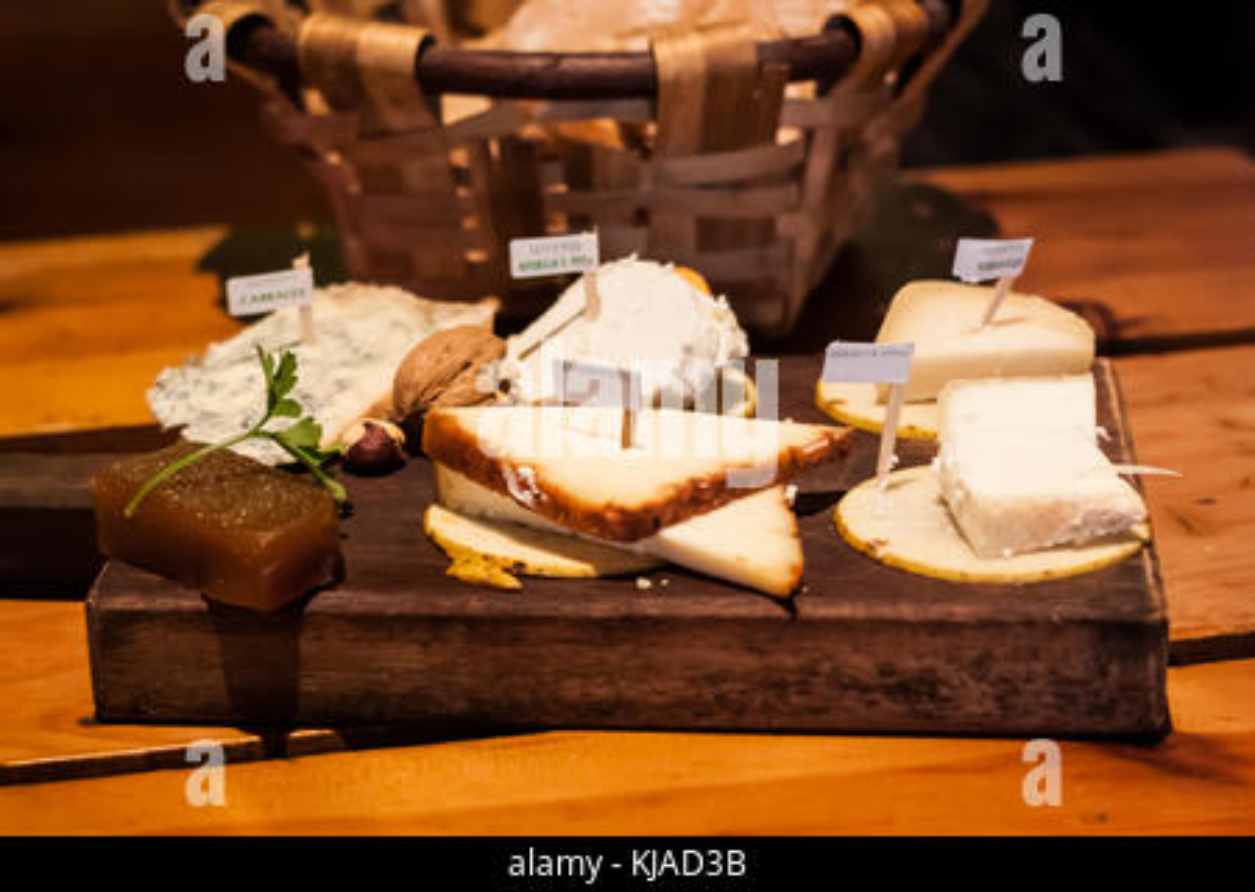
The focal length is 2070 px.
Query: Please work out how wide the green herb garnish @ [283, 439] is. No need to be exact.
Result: 0.06 m
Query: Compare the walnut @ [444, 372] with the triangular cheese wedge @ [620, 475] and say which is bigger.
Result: The triangular cheese wedge
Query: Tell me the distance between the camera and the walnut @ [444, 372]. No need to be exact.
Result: 0.63 m
